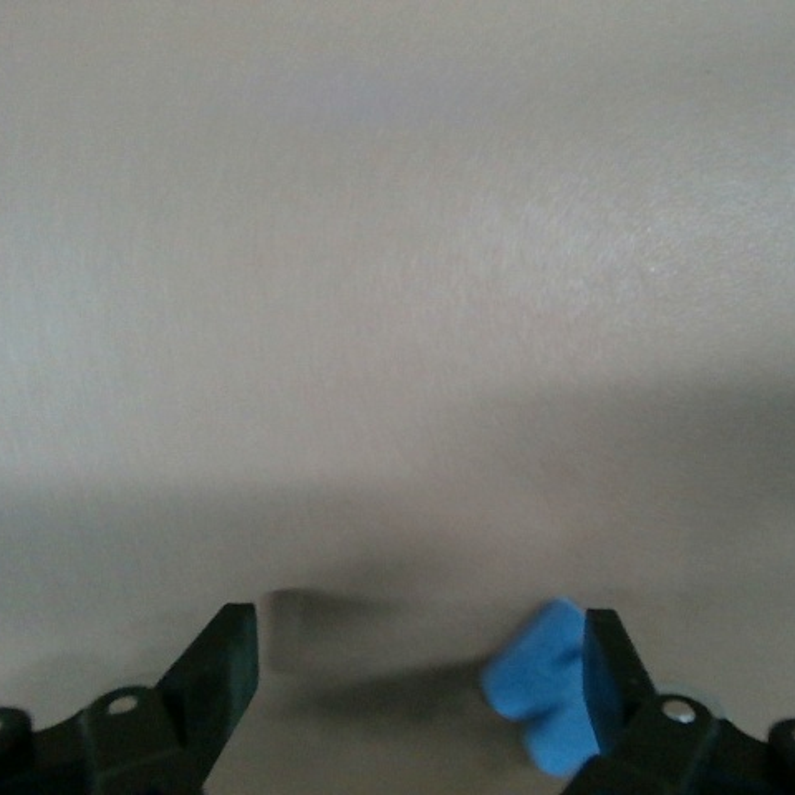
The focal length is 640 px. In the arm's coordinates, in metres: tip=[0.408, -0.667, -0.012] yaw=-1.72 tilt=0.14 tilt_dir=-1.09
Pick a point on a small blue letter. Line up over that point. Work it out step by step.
Small blue letter: pixel (539, 686)
Where the gripper would land: (420, 647)
Error right in the image ≈ 0.028 m
Error up in the image ≈ -0.006 m
Image right, in the arm's axes = (cos(yaw), sin(yaw)) = (cos(-1.72), sin(-1.72)) = (-0.149, -0.989)
Image up, in the arm's axes = (-sin(yaw), cos(yaw)) = (0.989, -0.149)
Move = error right × image right + error up × image up = 0.028 × (-0.149, -0.989) + (-0.006) × (0.989, -0.149) = (-0.010, -0.027) m
New position = tip + move = (0.408, -0.667) + (-0.010, -0.027) = (0.398, -0.694) m
Length of the move = √((-0.010)² + (-0.027)²) = 0.029 m
Lined up to begin with (within 0.02 m)? 0.029 ≥ 0.02, so no
